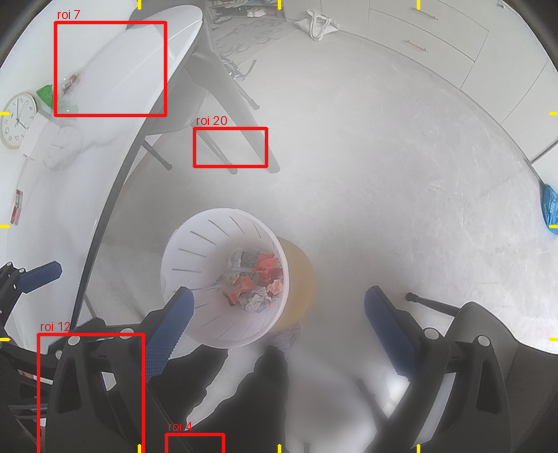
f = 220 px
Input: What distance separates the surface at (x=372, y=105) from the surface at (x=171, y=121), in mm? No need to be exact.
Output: 995
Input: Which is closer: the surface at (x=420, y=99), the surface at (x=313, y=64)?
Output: surface at (x=420, y=99)
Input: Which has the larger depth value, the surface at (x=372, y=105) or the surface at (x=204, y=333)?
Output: surface at (x=372, y=105)
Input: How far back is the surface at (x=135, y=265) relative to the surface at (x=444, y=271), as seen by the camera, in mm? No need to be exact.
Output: 260
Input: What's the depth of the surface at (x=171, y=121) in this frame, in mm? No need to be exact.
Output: 571
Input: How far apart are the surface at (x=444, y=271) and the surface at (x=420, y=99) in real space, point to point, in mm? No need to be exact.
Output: 995
